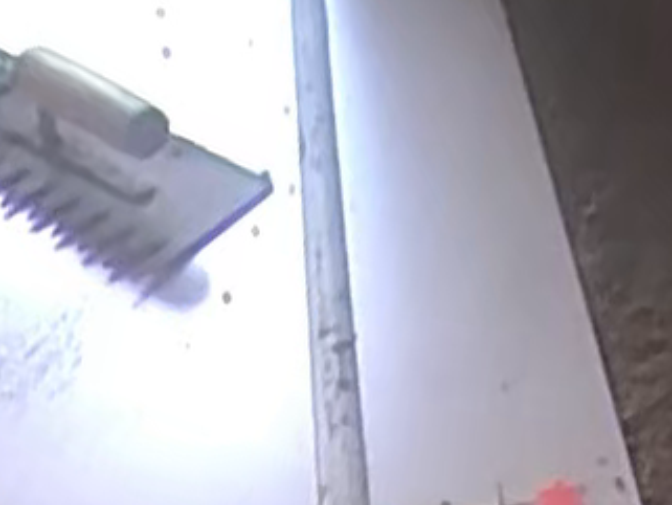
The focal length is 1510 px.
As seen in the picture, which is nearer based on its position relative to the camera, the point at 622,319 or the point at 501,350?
the point at 622,319

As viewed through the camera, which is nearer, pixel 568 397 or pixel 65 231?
pixel 65 231

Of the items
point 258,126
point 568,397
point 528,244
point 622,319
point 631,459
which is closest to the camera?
point 631,459

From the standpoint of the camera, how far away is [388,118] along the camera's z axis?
1167mm

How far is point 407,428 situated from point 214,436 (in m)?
0.694

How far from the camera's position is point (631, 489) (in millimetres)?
657

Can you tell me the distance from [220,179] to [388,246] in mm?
463

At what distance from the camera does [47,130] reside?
2.824ft

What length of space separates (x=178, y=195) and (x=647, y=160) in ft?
0.956

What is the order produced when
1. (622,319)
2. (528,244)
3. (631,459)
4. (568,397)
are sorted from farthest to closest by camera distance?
(568,397)
(528,244)
(622,319)
(631,459)

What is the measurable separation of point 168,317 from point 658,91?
29.7 centimetres

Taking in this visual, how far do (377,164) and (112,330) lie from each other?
0.482m

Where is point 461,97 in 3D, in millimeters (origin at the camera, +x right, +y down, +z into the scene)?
(85, -105, 1018)

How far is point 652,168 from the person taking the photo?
0.926m

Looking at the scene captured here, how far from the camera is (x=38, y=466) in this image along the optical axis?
72.1 centimetres

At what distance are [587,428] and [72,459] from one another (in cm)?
55.4

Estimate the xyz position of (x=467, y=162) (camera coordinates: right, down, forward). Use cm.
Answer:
(9.3, -6.3, 105.7)

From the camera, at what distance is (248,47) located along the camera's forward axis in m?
0.913

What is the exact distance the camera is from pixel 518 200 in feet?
3.279

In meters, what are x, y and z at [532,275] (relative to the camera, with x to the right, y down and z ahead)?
(0.142, 0.017, 1.081)

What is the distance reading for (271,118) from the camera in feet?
2.876

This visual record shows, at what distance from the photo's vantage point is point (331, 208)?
815 millimetres

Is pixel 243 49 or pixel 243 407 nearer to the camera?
pixel 243 407
